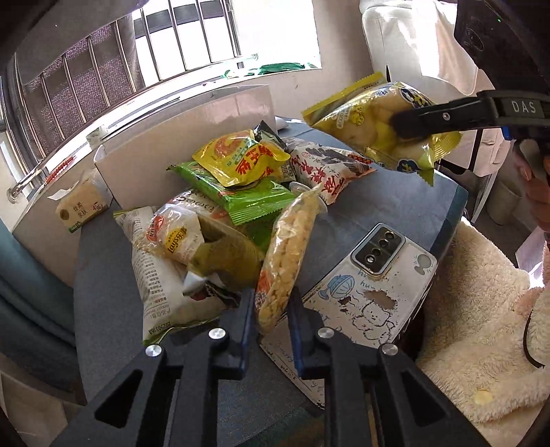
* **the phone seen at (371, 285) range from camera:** 15.0 cm
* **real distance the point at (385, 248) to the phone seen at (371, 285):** 4.2 cm
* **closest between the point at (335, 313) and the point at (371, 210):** the point at (335, 313)
